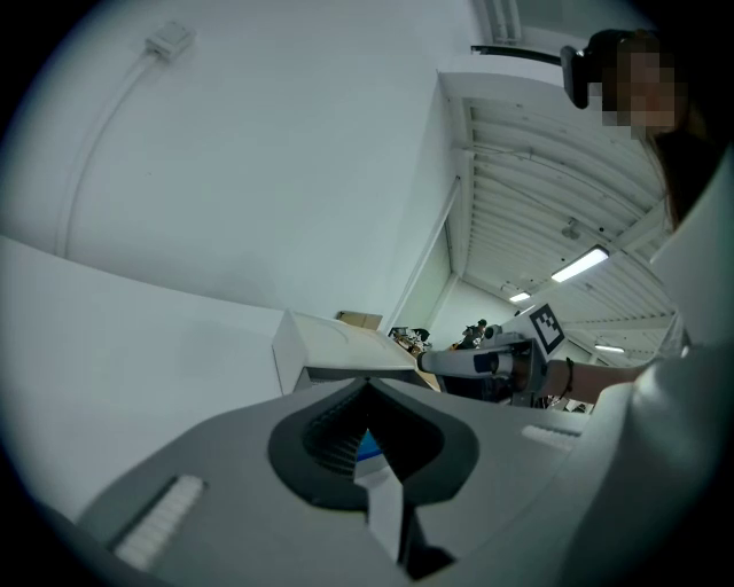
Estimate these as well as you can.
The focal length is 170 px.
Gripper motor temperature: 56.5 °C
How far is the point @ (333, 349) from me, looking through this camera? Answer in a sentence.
The point @ (333, 349) sits 9.8 in from the camera.

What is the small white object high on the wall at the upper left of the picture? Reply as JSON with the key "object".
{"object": "small white box with a cable or conduit running down from it"}

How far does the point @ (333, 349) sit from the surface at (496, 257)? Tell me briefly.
Straight-line distance, the surface at (496, 257) to the point @ (333, 349): 161.6 in.

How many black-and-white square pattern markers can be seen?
There is one.

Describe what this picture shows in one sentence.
A fisheye view past a gripper's dark jaws shows a white-walled room with a ribbed ceiling, where a person on the right is holding a device with a black-and-white square marker on it.

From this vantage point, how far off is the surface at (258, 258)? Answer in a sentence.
Relative to the camera, the surface at (258, 258) sits at a depth of 19.6 in.

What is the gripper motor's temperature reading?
56.5 °C

